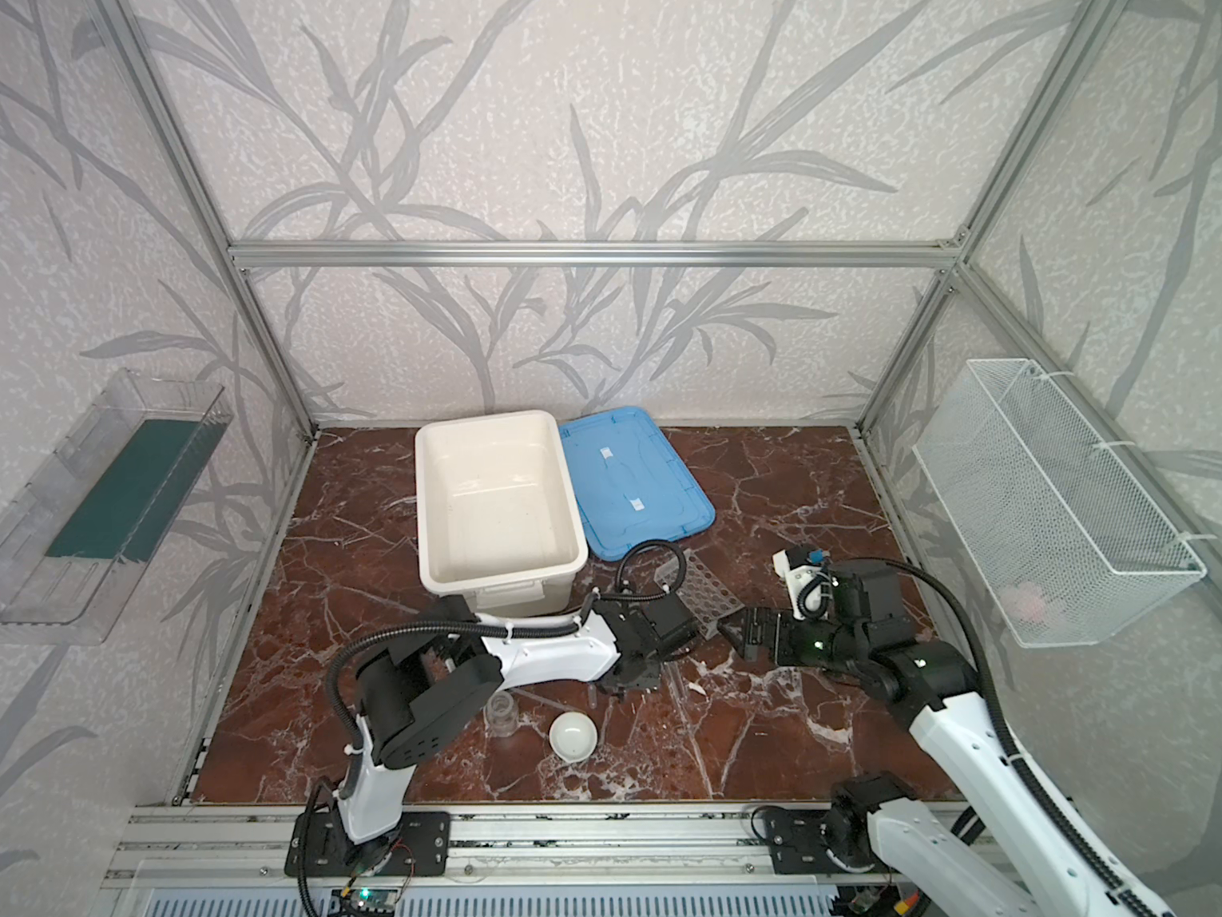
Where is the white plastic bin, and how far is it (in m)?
(501, 530), 1.066 m
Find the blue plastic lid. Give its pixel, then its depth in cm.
(634, 490), 112.0 cm
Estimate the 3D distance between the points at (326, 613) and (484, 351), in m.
0.552
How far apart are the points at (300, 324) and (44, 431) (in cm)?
50.4
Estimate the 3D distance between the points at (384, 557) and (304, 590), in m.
0.140
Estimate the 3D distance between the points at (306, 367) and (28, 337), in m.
0.541
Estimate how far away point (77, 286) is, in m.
0.692
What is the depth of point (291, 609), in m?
0.971
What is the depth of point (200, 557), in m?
0.933
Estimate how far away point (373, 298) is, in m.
1.048
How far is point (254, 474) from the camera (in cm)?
109.4
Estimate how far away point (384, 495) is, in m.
1.123
